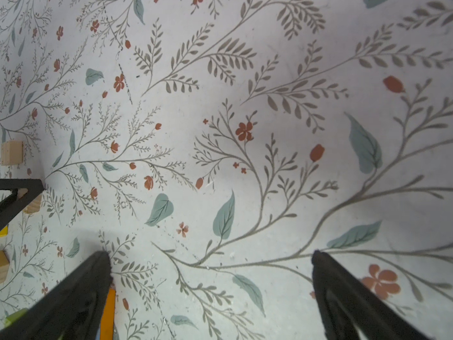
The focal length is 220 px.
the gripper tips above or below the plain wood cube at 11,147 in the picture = Below.
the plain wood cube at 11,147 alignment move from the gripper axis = Left: 27 cm and down: 5 cm.
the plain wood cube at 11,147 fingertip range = 35 cm.
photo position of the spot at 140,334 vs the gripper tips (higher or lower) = Lower.
